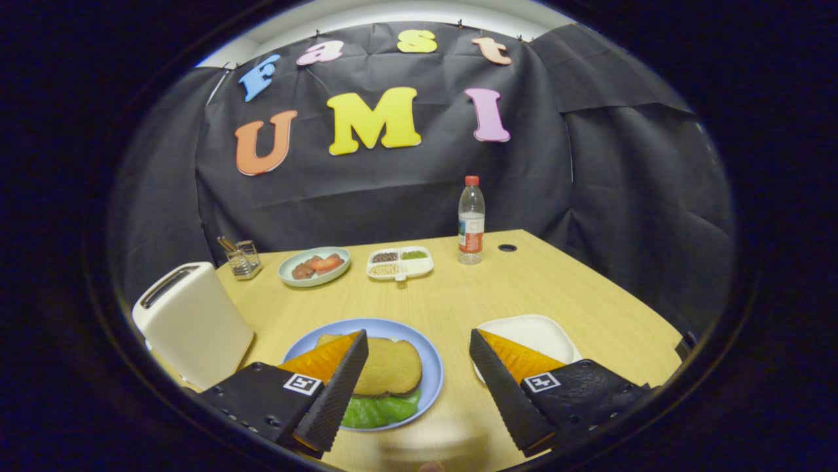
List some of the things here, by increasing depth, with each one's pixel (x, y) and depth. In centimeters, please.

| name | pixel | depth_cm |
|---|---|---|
| bread slice | [391, 368] | 18.5 |
| blue plate | [433, 369] | 20.6 |
| white plate | [541, 334] | 25.3 |
| white plate | [285, 270] | 47.6 |
| plastic bottle | [471, 209] | 48.0 |
| white divided tray | [399, 270] | 48.3 |
| yellow letter | [393, 109] | 66.8 |

